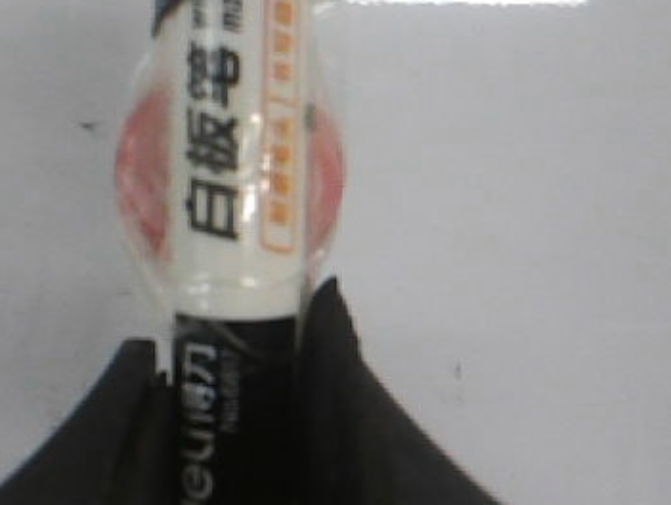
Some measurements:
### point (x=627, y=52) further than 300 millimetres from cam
no

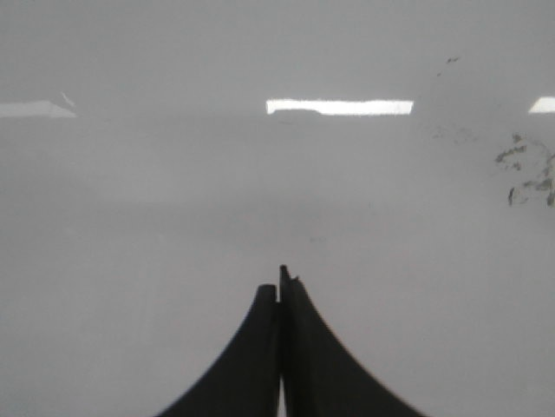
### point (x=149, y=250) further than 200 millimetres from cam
yes

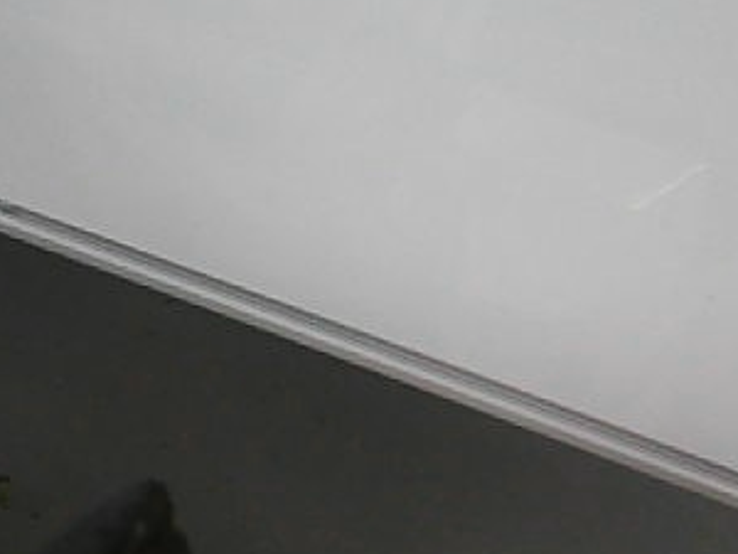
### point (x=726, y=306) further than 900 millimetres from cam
no

